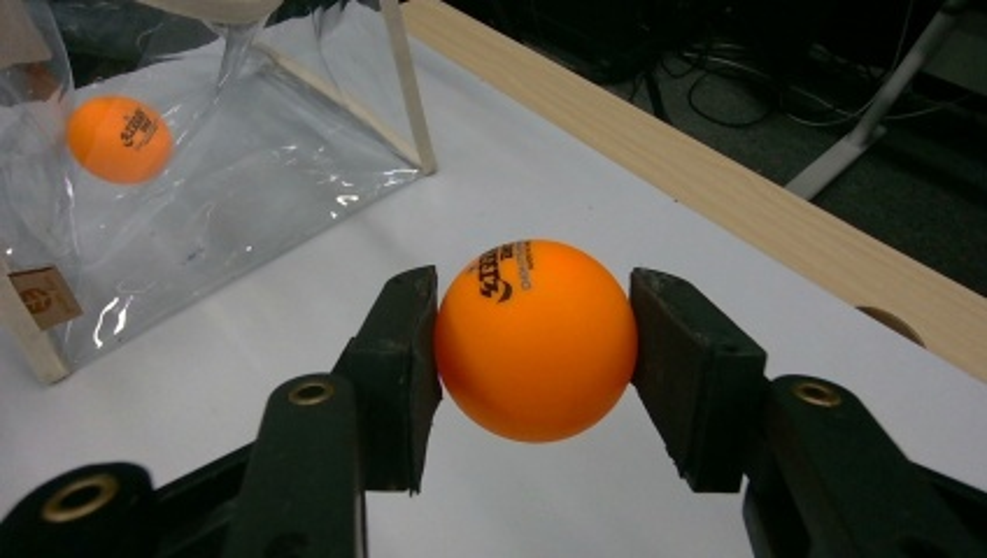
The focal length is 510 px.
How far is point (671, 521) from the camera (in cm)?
21.9
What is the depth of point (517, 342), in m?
0.080
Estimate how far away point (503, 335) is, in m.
0.081
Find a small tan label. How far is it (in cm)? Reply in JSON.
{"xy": [38, 284], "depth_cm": 23.7}
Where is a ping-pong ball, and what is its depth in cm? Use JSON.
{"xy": [117, 136], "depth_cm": 22.2}
